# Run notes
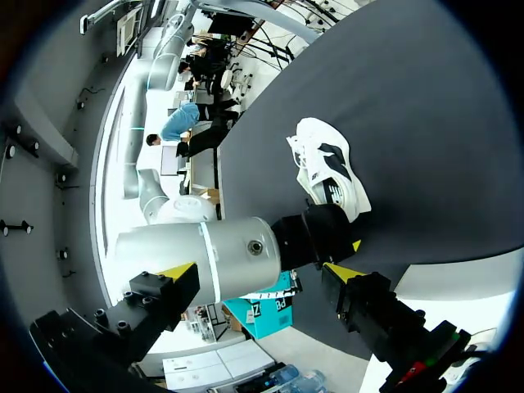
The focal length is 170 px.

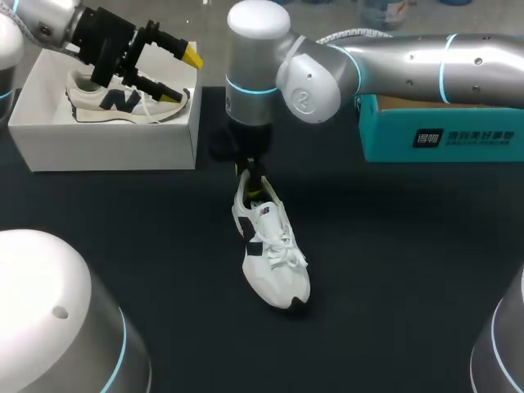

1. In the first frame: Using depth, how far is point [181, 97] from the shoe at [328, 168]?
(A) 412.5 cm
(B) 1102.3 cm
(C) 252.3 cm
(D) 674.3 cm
A
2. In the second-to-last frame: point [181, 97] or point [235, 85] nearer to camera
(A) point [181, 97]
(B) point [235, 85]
B
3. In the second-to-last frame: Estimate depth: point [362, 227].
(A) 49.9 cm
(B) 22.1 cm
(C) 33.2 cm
C
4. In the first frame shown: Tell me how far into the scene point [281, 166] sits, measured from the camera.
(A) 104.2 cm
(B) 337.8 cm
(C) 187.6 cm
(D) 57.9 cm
D
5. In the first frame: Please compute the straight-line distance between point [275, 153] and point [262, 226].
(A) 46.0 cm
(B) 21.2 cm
A
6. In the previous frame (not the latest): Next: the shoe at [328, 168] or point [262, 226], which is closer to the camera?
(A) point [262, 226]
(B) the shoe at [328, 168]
A
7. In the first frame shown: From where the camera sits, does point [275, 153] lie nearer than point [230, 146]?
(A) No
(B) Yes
B
